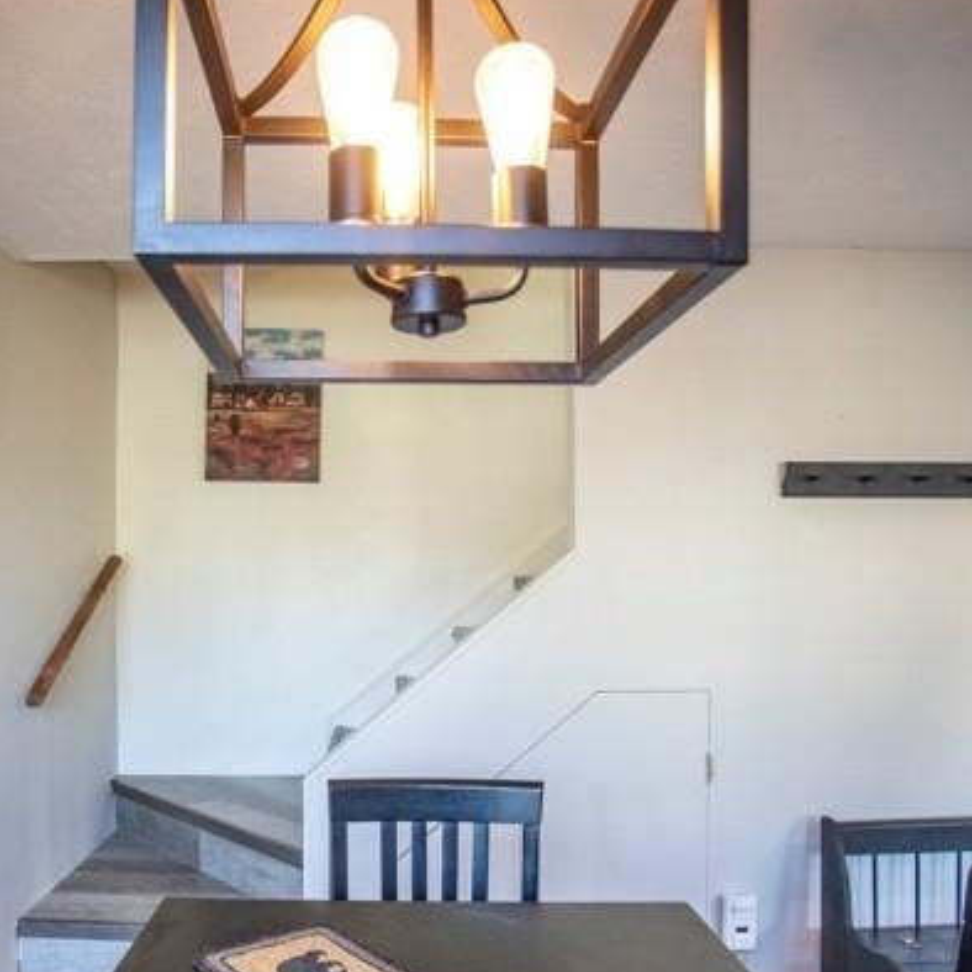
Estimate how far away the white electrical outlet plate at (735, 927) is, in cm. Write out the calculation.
Edges: (738, 892), (738, 954)
Physical span ~ 17.8 cm
Apparent span = 954 - 892 = 62 px
Focal length ~ 950 px
Distance = focal length * physical span / apparent span = 950 * 17.8 / 62 = 272.7 cm
